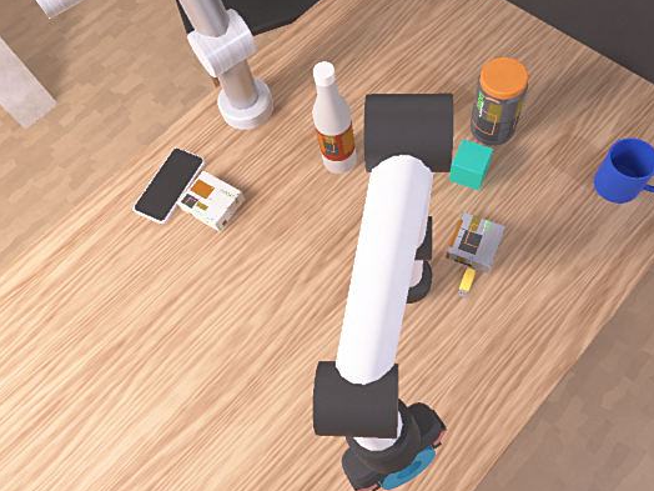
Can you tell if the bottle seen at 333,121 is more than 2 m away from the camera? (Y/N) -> N
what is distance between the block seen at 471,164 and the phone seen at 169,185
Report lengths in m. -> roughly 0.530 m
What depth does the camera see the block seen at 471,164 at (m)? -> I'd estimate 0.941 m.
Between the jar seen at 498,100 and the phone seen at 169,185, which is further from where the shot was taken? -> The phone lies farther out.
